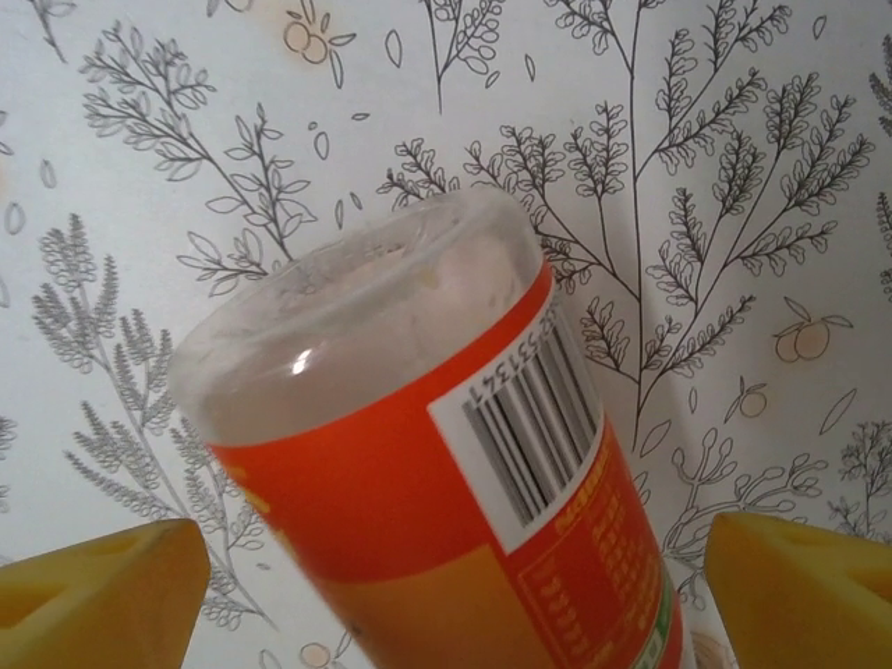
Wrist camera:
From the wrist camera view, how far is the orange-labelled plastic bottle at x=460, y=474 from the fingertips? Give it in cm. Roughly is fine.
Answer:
Approximately 3 cm.
